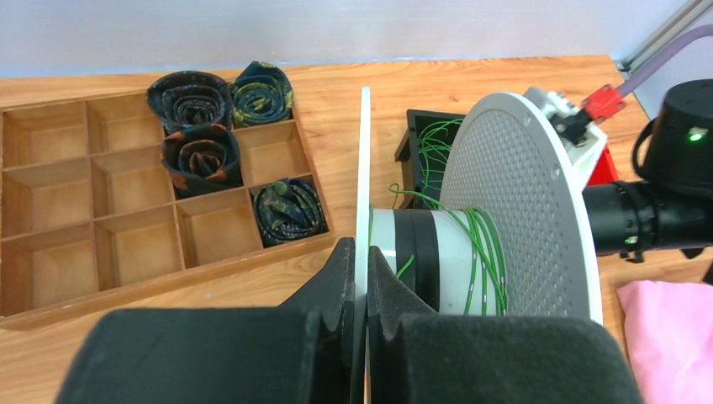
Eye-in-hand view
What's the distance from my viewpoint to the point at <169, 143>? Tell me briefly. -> The z-distance from the camera to the point at <169, 143> is 0.423 metres.
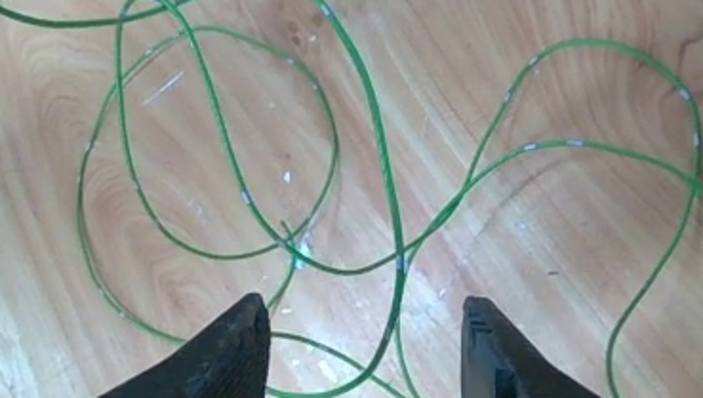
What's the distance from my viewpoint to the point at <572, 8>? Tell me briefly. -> The z-distance from the camera to the point at <572, 8> is 0.256 metres.
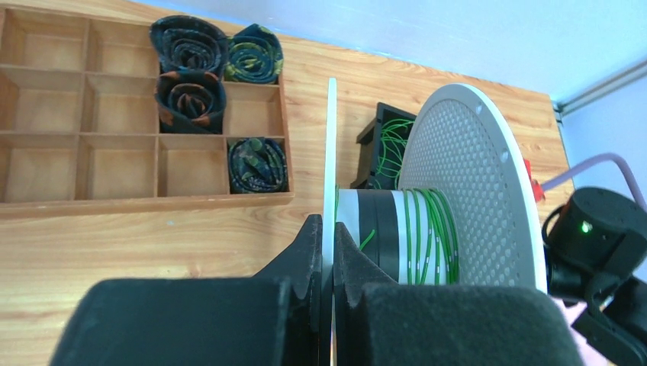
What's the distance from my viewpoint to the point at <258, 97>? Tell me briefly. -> The z-distance from the camera to the point at <258, 97> is 0.517 metres.
